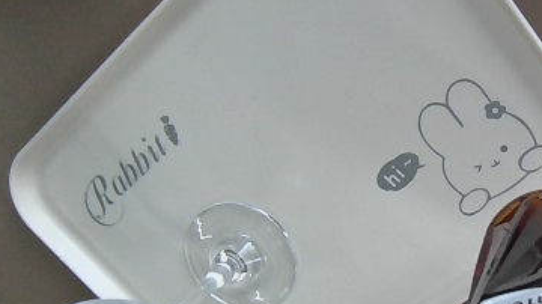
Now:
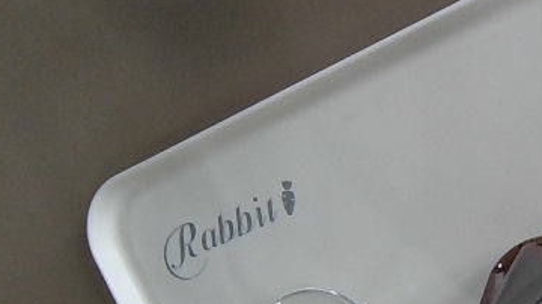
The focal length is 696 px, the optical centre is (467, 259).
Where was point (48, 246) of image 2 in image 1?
out of view
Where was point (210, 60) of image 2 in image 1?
[62, 27]
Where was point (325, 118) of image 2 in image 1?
[177, 51]
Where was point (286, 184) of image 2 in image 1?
[165, 119]
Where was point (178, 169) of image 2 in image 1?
[71, 131]
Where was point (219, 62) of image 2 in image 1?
[70, 26]
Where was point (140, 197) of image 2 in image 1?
[49, 165]
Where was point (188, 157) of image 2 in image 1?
[75, 118]
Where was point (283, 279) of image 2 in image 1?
[191, 202]
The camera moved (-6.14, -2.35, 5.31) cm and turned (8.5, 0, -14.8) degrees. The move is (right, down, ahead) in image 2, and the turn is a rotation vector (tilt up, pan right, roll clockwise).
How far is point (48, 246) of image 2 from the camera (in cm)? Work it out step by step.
Same point in image 1: out of view, so can't triangulate
Estimated depth: about 38.8 cm
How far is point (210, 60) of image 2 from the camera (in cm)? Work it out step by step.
Same point in image 1: (62, 27)
Lens distortion: small
With the camera's turn undone = (62, 27) rotated by (-8.5, 0, 14.8) degrees = (137, 46)
Parallax in x = 137 - 210 = -73 px
Pixels from centre = 137 - 467 = -330 px
Depth = (focal length * move right - pixels from centre * move ahead) / parallax = (696 * (-6.14) - (-330) * 5.31) / (-73) = (-4273.44 - (-1752.3)) / (-73) = -2521.14 / (-73) = 34.5 cm
